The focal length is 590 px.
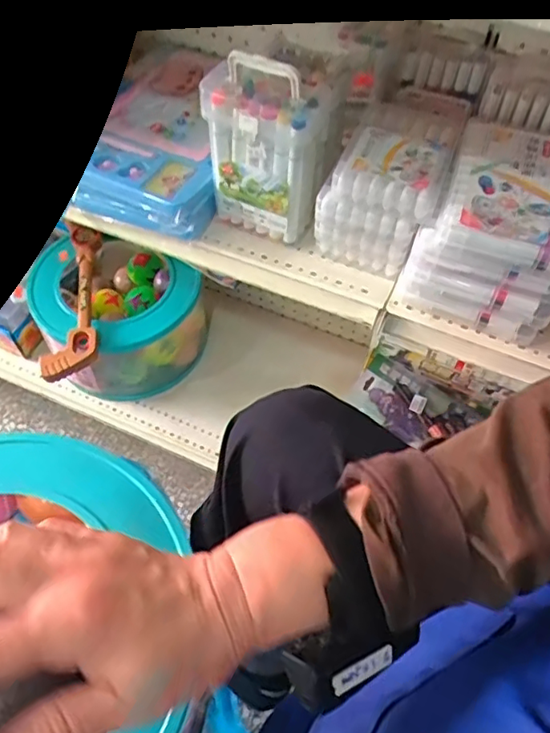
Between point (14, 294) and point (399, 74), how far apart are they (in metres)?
0.797

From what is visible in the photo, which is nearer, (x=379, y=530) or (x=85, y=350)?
(x=379, y=530)

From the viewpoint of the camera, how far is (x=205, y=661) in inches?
9.72

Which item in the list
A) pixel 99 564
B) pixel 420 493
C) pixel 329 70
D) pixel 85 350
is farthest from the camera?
pixel 85 350

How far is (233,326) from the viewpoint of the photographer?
1.251m

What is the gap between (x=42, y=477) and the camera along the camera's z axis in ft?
1.527

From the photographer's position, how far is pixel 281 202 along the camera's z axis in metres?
0.650

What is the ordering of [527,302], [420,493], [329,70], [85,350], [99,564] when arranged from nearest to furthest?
[99,564], [420,493], [527,302], [329,70], [85,350]

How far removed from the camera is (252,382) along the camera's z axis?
1186 mm

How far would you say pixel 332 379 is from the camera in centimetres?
122.5

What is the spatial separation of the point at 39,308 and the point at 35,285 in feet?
0.168

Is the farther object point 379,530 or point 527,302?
point 527,302

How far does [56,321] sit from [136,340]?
140 millimetres

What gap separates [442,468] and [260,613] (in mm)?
115

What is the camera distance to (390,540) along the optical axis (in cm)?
26.8

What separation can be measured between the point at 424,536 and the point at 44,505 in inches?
12.24

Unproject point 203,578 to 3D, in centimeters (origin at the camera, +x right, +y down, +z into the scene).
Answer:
(-3.3, 9.7, 26.9)

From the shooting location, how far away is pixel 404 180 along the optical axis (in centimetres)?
58.1

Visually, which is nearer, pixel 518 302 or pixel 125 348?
pixel 518 302

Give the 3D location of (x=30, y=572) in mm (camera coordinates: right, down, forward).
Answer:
(-103, 87, 249)

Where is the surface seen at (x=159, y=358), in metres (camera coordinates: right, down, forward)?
(-0.211, -0.014, 1.081)

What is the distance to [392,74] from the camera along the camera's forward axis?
0.779 m

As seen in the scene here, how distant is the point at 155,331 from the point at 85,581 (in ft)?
2.682
